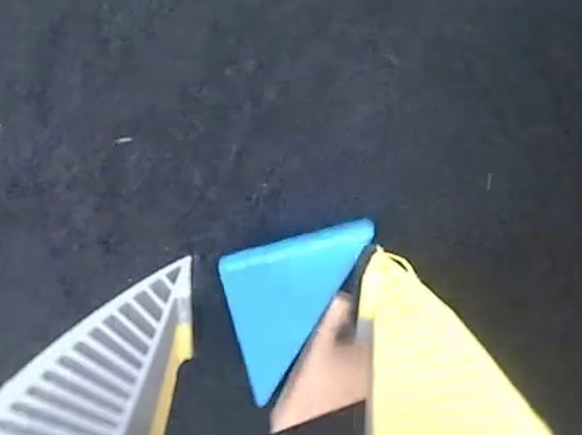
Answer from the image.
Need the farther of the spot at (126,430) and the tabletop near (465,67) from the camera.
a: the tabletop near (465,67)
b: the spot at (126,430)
a

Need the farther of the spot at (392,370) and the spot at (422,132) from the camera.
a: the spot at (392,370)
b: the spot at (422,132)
b

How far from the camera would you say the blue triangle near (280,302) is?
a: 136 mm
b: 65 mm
a

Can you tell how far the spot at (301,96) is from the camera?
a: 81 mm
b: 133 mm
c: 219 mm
b

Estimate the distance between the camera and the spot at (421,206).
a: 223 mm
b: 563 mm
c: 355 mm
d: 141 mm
d

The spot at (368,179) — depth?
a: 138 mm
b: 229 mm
a

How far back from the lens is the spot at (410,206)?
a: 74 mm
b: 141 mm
b

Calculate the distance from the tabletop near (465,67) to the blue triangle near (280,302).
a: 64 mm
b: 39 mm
a

